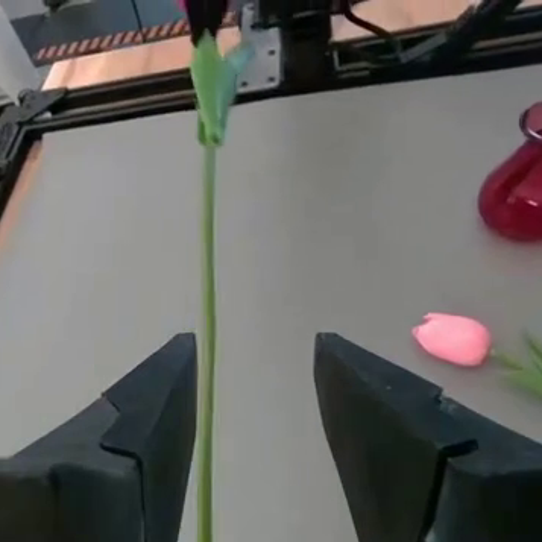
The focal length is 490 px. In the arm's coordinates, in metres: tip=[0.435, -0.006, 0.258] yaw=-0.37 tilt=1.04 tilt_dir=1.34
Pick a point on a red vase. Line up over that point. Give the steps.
Red vase: pixel (527, 192)
Spot straight below the gripper: below the image
Gap right in the image ≈ 0.179 m
Gap up in the image ≈ 0.218 m
Image right, in the arm's axes = (cos(yaw), sin(yaw)) = (cos(-0.37), sin(-0.37)) = (0.932, -0.362)
Image up, in the arm's axes = (-sin(yaw), cos(yaw)) = (0.362, 0.932)
Move = gap right × image right + gap up × image up = 0.179 × (0.932, -0.362) + 0.218 × (0.362, 0.932) = (0.246, 0.138) m
Target = tip + move = (0.435, -0.006) + (0.246, 0.138) = (0.681, 0.132) m
Length of the move = √(0.246² + 0.138²) = 0.282 m
Lined up to begin with (within 0.02 m)? 0.282 ≥ 0.02, so no
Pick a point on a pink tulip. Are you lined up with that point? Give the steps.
Pink tulip: pixel (453, 340)
Spot straight below the gripper: below the image
Gap right in the image ≈ 0.103 m
Gap up in the image ≈ 0.121 m
Image right, in the arm's axes = (cos(yaw), sin(yaw)) = (cos(-0.37), sin(-0.37)) = (0.932, -0.362)
Image up, in the arm's axes = (-sin(yaw), cos(yaw)) = (0.362, 0.932)
Move = gap right × image right + gap up × image up = 0.103 × (0.932, -0.362) + 0.121 × (0.362, 0.932) = (0.140, 0.075) m
Target = tip + move = (0.435, -0.006) + (0.140, 0.075) = (0.575, 0.069) m
Length of the move = √(0.140² + 0.075²) = 0.159 m
Lined up (within 0.02 m)? 0.159 ≥ 0.02, so no
